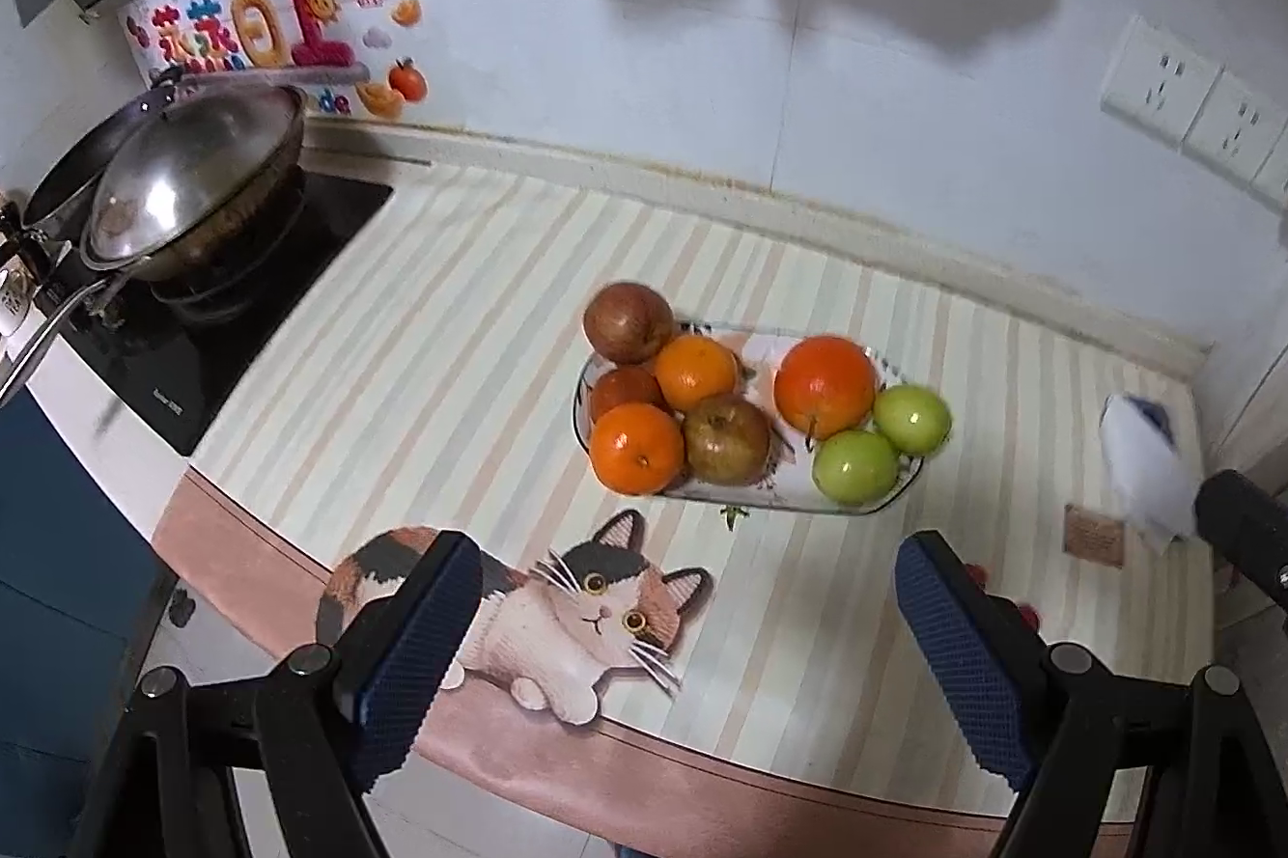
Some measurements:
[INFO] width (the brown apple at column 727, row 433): 2.4 inches
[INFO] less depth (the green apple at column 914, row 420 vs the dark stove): The green apple
